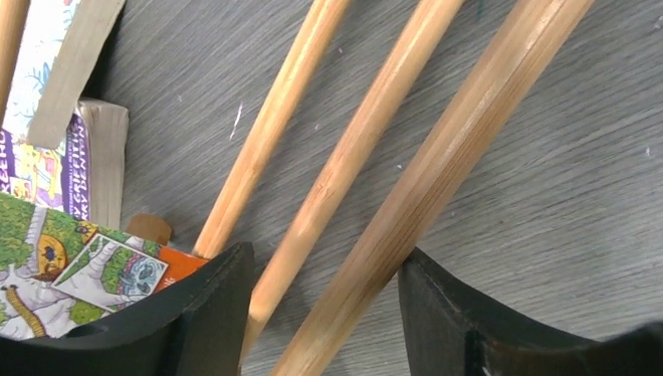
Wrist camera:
Between the surface at (277, 214) and the surface at (575, 125), the more distant from the lens is the surface at (277, 214).
In terms of distance to the camera, between the surface at (26, 289) and the surface at (235, 8) the larger belongs to the surface at (235, 8).
The surface at (487, 75) appears at a camera distance of 0.108 m.
In this image, the depth of the surface at (480, 23) is roughly 0.196 m.
